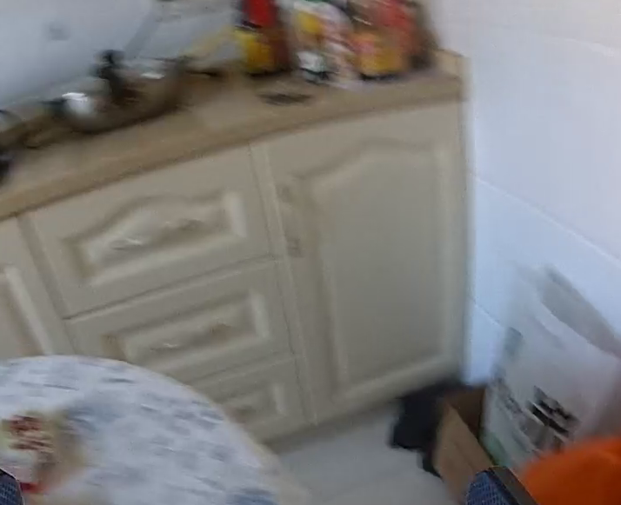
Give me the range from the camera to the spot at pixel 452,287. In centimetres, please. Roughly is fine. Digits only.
116
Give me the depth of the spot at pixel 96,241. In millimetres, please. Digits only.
847
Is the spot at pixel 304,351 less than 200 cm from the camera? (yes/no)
yes
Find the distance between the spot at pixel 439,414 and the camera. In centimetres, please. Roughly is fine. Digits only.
105
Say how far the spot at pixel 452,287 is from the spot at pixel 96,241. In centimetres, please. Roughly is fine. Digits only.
75
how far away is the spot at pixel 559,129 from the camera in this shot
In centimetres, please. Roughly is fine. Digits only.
76
